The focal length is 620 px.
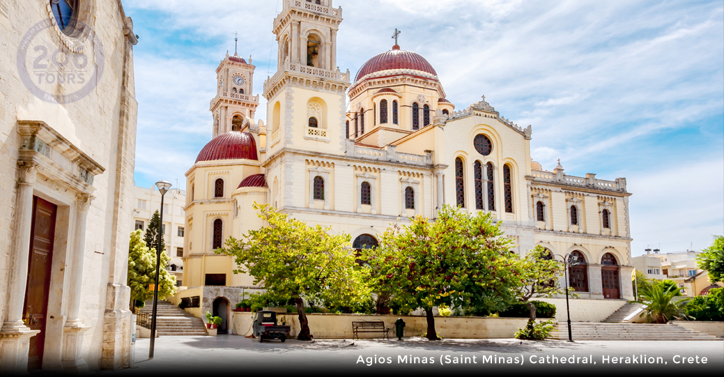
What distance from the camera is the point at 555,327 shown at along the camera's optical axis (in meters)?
30.2

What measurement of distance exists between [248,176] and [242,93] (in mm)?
21471

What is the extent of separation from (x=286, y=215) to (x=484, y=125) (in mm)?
19164

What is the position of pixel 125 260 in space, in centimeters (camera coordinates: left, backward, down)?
(601, -1570, 184)

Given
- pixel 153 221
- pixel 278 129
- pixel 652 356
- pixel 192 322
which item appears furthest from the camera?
pixel 153 221

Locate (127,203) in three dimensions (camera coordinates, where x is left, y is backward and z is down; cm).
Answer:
(596, -1567, 37)

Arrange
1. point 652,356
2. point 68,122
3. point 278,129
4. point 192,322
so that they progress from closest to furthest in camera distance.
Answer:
point 68,122 → point 652,356 → point 192,322 → point 278,129

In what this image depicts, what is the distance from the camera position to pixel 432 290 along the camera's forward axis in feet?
83.2

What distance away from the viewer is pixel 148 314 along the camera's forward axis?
31.0 m

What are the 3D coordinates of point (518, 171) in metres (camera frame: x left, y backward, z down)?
(-10.70, -42.31, -1.15)

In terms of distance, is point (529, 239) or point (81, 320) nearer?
point (81, 320)

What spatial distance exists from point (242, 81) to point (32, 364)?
50060 millimetres

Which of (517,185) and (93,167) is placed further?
(517,185)

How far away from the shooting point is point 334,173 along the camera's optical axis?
36.6m

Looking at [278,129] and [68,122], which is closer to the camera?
[68,122]

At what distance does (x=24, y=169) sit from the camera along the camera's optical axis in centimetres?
1097

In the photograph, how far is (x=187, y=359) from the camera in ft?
56.3

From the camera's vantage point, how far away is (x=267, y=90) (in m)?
39.6

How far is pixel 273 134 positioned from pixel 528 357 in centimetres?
2371

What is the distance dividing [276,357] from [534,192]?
30434 millimetres

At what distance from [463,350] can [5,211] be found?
15.4 meters

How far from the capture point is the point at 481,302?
25469mm

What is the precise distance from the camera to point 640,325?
34.0 metres
